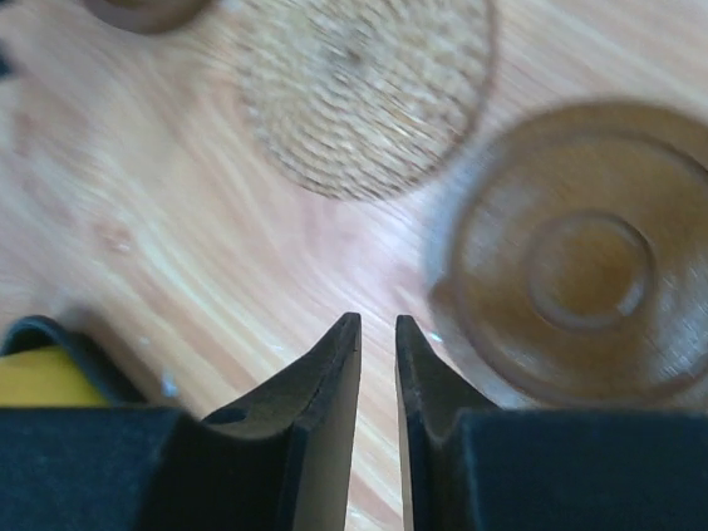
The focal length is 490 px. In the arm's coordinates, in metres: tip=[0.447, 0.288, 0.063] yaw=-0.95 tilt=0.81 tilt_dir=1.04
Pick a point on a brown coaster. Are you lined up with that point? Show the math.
Brown coaster: at (367, 59)
Where the gripper would land if lowered vertically: (427, 298)
Gap right in the image ~ -0.021 m
Gap up in the image ~ 0.089 m
Image right, in the arm's axes = (cos(yaw), sin(yaw)) = (cos(-0.95), sin(-0.95)) = (0.582, -0.813)
Image up, in the arm's axes = (-sin(yaw), cos(yaw)) = (0.813, 0.582)
Move = gap right * image right + gap up * image up = -0.021 * (0.582, -0.813) + 0.089 * (0.813, 0.582) = (0.060, 0.069) m
Goal = tip + move = (0.447, 0.288) + (0.060, 0.069) = (0.507, 0.357) m
Distance to move = sqrt(0.060**2 + 0.069**2) = 0.091 m
Lined up (within 0.02 m)? 0.091 >= 0.02, so no
